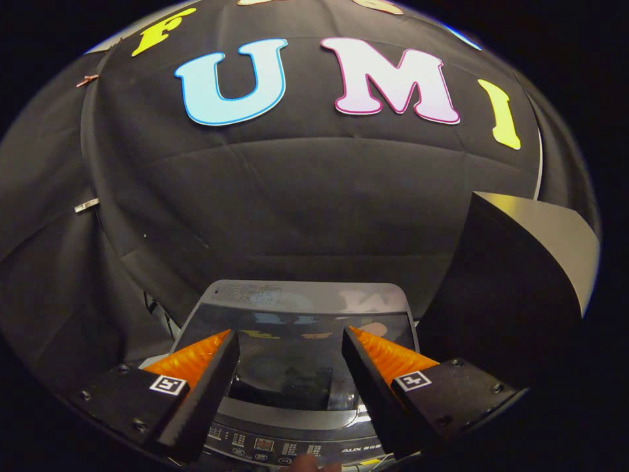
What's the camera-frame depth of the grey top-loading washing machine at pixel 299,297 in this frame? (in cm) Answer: 31.2 cm.
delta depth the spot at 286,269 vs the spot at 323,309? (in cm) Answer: 37.9 cm.
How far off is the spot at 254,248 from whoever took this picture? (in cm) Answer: 63.2 cm.
